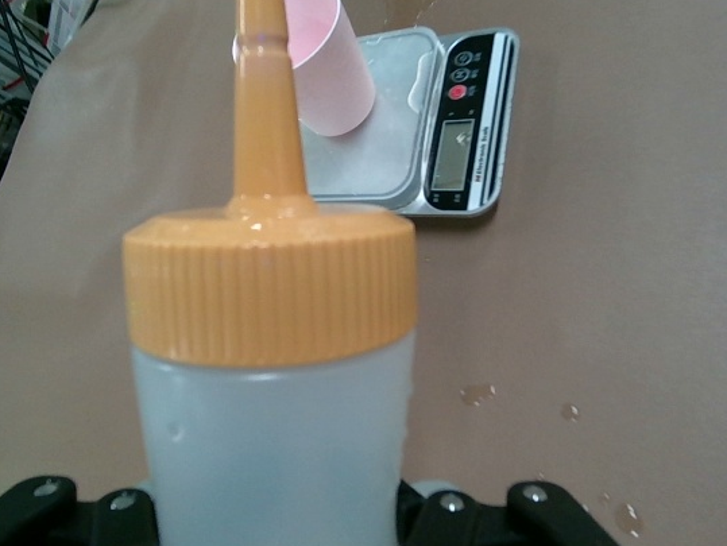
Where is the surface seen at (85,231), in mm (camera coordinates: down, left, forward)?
(-44, 290, 531)

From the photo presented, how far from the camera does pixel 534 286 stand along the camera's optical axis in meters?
0.327

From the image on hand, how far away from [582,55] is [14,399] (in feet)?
1.899

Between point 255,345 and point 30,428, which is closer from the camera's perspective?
point 255,345

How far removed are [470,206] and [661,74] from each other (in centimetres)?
15.0

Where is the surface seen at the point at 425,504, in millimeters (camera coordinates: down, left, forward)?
(48, -13, 108)

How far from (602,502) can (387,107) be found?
0.914 feet

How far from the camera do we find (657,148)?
324 millimetres

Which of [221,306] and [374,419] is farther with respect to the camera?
[374,419]

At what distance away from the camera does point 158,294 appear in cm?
8.0

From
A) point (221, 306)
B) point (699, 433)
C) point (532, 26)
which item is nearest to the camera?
point (221, 306)

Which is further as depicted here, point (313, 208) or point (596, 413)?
point (596, 413)

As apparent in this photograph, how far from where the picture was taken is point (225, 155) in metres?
0.480

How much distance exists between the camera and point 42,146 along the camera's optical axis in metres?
0.619

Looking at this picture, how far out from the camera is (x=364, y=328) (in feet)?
0.278

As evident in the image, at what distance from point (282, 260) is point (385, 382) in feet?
0.660

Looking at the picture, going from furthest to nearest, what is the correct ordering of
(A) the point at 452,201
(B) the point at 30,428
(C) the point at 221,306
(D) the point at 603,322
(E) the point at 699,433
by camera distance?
1. (B) the point at 30,428
2. (A) the point at 452,201
3. (D) the point at 603,322
4. (E) the point at 699,433
5. (C) the point at 221,306

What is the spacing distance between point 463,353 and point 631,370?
0.308ft

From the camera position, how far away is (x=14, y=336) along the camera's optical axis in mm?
525

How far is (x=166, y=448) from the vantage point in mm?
89

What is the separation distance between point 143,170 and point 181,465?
1.623ft

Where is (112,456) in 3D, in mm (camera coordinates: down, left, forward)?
(151, 206, 421)

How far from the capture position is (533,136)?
36.0 cm
